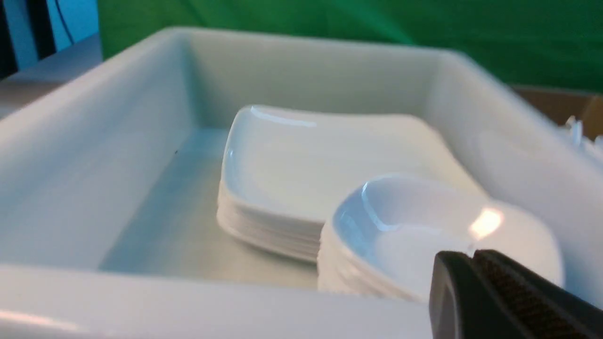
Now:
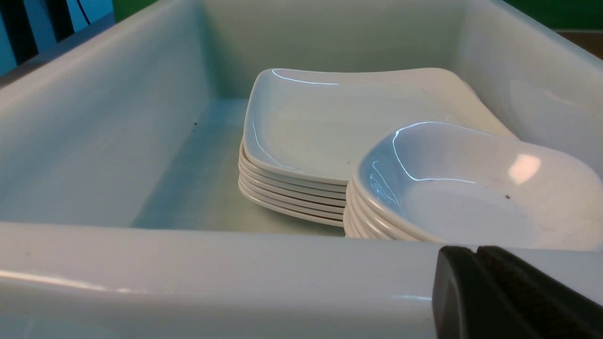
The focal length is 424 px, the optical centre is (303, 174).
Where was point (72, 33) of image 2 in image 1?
[54, 51]
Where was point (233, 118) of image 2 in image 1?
[213, 149]
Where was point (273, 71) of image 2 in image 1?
[253, 109]
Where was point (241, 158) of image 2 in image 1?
[221, 191]
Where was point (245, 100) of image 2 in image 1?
[225, 133]
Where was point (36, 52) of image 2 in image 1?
[16, 69]
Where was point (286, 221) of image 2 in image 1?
[261, 256]
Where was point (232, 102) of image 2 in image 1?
[214, 132]
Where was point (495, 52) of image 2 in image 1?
[463, 106]
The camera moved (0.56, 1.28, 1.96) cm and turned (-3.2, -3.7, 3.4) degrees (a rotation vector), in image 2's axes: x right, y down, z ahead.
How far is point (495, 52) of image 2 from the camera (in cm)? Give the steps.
In image 1: (463, 106)
Lens distortion: small
Without the rotation = (463, 106) rotated by (3.2, 3.7, -3.4) degrees = (492, 69)
Disparity in y = 69 - 52 = 17 px
Pixels from centre = 69 - 174 = -105 px
Depth = (focal length * move down - pixels from centre * move ahead) / disparity = (424 * 1.28 - (-105) * 1.96) / 17 = (542.72 - (-205.8)) / 17 = 748.52 / 17 = 44.0 cm
